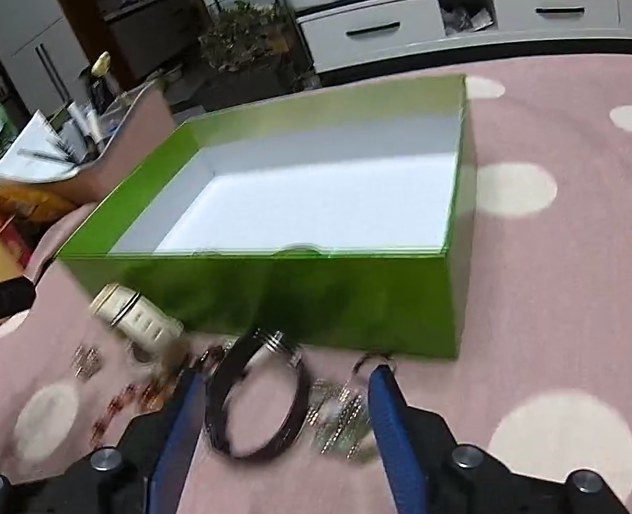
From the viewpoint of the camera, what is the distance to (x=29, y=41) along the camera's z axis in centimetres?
211.1

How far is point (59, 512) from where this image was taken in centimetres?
5.5

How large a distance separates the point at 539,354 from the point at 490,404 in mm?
38

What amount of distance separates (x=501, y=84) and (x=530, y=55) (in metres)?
1.525

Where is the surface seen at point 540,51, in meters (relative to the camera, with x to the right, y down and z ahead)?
(1.008, -0.910, 1.528)

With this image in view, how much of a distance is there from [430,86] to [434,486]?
30.2 centimetres

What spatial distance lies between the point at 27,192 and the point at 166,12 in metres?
3.533

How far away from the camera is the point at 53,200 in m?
0.480

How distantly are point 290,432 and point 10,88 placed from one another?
11.548 feet

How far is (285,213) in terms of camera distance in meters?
0.350

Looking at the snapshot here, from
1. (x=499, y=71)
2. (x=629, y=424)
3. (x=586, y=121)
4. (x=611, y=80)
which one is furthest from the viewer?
(x=499, y=71)

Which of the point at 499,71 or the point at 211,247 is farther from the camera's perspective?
the point at 499,71

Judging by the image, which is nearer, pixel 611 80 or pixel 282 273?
pixel 282 273

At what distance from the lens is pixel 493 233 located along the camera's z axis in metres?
0.262

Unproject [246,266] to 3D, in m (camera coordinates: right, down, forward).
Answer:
(-0.034, 0.005, 0.201)

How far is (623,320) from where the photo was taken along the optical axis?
18.2cm

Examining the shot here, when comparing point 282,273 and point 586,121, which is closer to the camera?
point 282,273

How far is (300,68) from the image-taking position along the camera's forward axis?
193.6cm

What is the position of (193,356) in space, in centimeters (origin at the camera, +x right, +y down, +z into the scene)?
(-7.7, 6.3, 25.6)

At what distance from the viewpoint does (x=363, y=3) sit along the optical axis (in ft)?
5.004

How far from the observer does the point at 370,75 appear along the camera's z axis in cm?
178.6

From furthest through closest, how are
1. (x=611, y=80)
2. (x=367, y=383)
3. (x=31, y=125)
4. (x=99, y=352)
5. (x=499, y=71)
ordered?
(x=31, y=125), (x=499, y=71), (x=611, y=80), (x=99, y=352), (x=367, y=383)

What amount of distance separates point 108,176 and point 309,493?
0.449 meters
